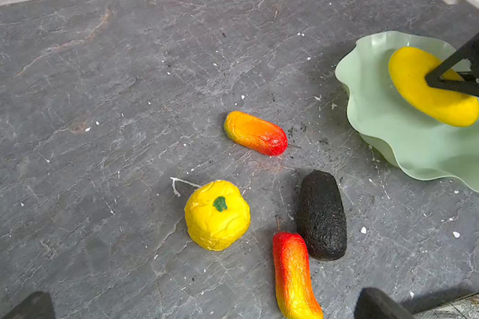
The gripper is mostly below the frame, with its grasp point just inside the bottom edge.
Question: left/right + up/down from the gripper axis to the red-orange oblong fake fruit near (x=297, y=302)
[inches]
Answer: The alignment correction needed for the red-orange oblong fake fruit near (x=297, y=302) in the end effector's frame is 3.5 in right and 6.8 in down.

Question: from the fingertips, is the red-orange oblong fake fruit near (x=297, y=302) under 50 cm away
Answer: yep

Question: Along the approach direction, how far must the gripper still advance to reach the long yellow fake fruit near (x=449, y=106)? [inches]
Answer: About 11.7 in.

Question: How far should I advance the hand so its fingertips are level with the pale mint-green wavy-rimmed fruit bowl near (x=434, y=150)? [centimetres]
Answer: That'd be 29.8 cm.

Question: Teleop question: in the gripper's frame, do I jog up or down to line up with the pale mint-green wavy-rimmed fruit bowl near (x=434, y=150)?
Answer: To aim directly at the pale mint-green wavy-rimmed fruit bowl near (x=434, y=150), the end effector must shift, in its own frame, down.

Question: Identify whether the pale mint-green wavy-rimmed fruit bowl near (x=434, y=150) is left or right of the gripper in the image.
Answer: It's right for the pale mint-green wavy-rimmed fruit bowl near (x=434, y=150).

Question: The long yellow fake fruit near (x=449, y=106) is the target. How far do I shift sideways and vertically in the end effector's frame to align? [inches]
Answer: The alignment correction needed for the long yellow fake fruit near (x=449, y=106) in the tool frame is 12.1 in right and 2.2 in down.

